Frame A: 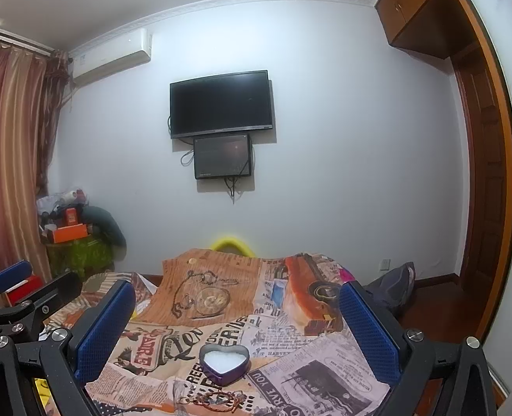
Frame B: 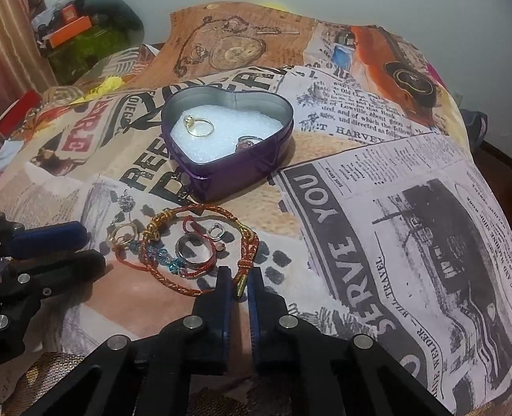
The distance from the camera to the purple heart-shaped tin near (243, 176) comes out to 15 cm.
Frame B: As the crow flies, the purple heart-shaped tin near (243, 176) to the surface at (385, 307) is 12 cm.
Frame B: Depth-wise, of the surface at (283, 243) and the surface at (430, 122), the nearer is the surface at (283, 243).
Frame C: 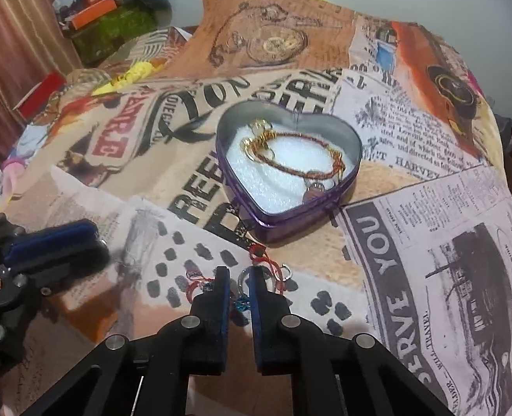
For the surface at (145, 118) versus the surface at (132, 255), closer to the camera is the surface at (132, 255).
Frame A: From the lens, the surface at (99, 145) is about 173 cm away.
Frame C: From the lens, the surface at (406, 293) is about 12 cm away.
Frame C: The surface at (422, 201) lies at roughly 16 cm from the camera.
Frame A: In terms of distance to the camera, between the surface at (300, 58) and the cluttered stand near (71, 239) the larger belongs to the surface at (300, 58).
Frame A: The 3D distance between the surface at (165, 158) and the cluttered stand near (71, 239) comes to 94 cm.
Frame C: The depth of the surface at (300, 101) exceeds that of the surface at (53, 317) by 12 cm.
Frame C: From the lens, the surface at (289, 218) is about 13 cm away.
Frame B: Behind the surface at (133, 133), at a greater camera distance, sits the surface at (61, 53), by 71 cm.
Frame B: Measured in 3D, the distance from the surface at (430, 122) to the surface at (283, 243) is 25 cm.
